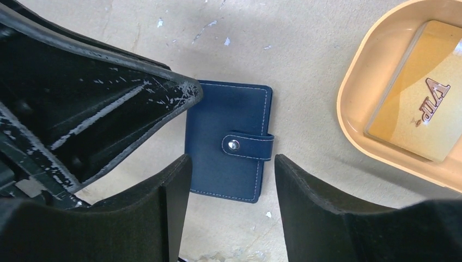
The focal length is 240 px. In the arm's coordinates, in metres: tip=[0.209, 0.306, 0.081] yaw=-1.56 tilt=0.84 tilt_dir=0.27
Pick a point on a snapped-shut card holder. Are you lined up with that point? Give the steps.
Snapped-shut card holder: at (228, 143)
Going straight down, the gripper lands at: (250, 147)
Gap right in the picture: about -0.019 m
Gap up in the picture: about 0.003 m
Picture right, in the arm's axes = (cos(yaw), sin(yaw)) = (cos(-1.56), sin(-1.56)) = (0.011, -1.000)
Picture up, in the arm's axes = (-sin(yaw), cos(yaw)) = (1.000, 0.011)
Move = gap right * picture right + gap up * picture up = -0.019 * (0.011, -1.000) + 0.003 * (1.000, 0.011) = (0.003, 0.019) m
Goal = tip + move = (0.209, 0.306) + (0.003, 0.019) = (0.212, 0.325) m
Length of the move = sqrt(0.003^2 + 0.019^2) = 0.019 m
Lined up (within 0.02 m)? 0.019 < 0.02, so yes
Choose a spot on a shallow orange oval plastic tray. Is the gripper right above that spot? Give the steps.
Shallow orange oval plastic tray: at (387, 39)
Going straight down, the gripper lands at: (250, 147)
Gap right in the picture: about 0.103 m
Gap up in the picture: about 0.085 m
Picture right, in the arm's axes = (cos(yaw), sin(yaw)) = (cos(-1.56), sin(-1.56)) = (0.011, -1.000)
Picture up, in the arm's axes = (-sin(yaw), cos(yaw)) = (1.000, 0.011)
Move = gap right * picture right + gap up * picture up = 0.103 * (0.011, -1.000) + 0.085 * (1.000, 0.011) = (0.086, -0.102) m
Goal = tip + move = (0.209, 0.306) + (0.086, -0.102) = (0.295, 0.204) m
Length of the move = sqrt(0.086^2 + (-0.102)^2) = 0.133 m
Lined up (within 0.02 m)? 0.133 >= 0.02, so no
